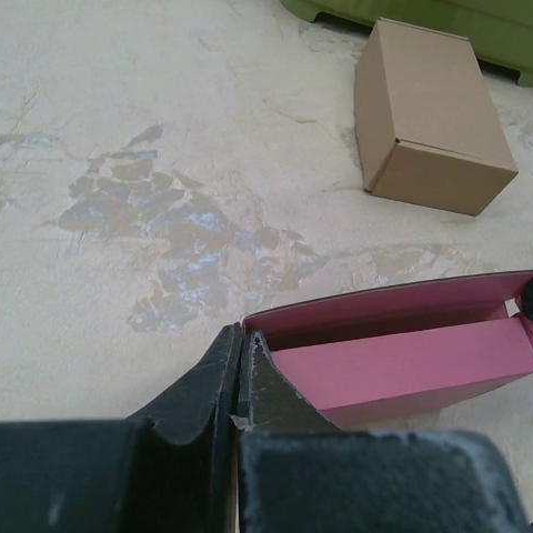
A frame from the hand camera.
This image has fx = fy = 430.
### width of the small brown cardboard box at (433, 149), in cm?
around 12.5 centimetres

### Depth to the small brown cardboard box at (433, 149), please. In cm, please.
around 29.5 centimetres

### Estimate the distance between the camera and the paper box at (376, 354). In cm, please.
around 16.1 centimetres

